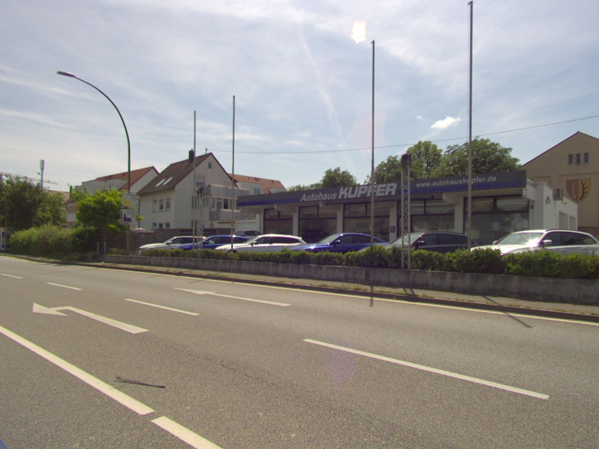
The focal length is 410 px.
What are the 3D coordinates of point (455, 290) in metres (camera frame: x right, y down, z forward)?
(3.75, 1.55, 9.70)

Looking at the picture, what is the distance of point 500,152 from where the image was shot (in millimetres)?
43076

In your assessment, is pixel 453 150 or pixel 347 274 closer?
pixel 347 274

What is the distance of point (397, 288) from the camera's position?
10.5 meters

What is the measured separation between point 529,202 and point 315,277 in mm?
13070

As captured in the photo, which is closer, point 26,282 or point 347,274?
point 347,274

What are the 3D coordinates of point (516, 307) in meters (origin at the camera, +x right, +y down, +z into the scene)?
(4.03, 1.50, 7.45)

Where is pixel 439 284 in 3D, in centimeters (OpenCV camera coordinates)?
(346, 146, 1000)

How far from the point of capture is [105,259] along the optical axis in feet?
78.2

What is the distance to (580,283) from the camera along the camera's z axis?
7912mm

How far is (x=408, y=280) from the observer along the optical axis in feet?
34.8

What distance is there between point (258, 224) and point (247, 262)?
16.7 meters

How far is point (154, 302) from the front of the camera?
966 centimetres

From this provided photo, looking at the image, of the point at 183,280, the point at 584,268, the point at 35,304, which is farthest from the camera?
the point at 183,280

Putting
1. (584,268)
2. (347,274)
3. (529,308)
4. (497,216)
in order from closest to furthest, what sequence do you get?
(529,308) → (584,268) → (347,274) → (497,216)

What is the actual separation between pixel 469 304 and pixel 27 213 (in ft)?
193

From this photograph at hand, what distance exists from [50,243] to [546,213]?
33.3 metres

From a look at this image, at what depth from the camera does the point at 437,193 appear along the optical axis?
2088 cm

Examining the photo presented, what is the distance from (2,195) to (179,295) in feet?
216

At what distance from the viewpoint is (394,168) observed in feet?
162

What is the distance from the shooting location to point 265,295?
10329mm

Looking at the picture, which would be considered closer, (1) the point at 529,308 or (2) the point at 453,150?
(1) the point at 529,308

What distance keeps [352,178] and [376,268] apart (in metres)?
46.0
